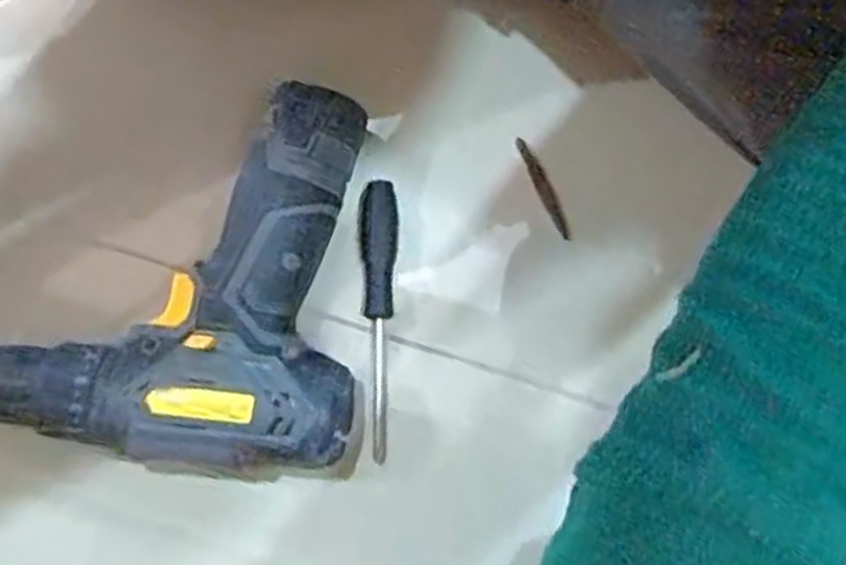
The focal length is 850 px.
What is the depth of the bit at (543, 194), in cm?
46.6
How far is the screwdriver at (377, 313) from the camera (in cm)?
44.2
